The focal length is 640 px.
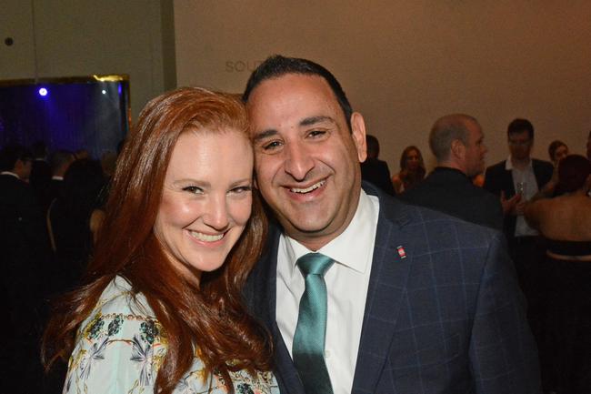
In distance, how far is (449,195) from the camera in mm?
3785

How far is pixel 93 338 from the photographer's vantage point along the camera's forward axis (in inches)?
55.2

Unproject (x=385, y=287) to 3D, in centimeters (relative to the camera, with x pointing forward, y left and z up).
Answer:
(168, -24, -24)

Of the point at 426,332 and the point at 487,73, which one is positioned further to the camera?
the point at 487,73

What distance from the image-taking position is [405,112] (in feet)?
25.2

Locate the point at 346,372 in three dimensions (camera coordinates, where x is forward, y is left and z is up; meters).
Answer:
(1.69, -0.14, -0.47)

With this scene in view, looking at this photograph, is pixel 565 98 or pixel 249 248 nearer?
pixel 249 248

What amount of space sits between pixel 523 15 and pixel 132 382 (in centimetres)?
726

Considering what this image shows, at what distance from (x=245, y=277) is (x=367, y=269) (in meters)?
0.41

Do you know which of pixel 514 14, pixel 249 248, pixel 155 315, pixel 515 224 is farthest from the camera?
pixel 514 14

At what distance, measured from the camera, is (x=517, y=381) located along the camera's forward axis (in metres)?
1.67

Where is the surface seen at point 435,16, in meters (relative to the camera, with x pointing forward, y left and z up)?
(7.53, -1.65, 2.13)

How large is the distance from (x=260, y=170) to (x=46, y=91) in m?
7.89

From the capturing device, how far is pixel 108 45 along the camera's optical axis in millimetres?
8609

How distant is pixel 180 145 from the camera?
1541 millimetres

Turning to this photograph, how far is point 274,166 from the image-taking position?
1.79m

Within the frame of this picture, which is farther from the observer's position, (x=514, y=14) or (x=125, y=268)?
(x=514, y=14)

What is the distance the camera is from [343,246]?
71.4 inches

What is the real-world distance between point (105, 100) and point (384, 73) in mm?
3838

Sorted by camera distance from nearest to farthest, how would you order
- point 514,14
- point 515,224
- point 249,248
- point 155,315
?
point 155,315 → point 249,248 → point 515,224 → point 514,14

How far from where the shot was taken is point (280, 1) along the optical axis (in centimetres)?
754

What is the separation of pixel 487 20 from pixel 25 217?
5.51 meters
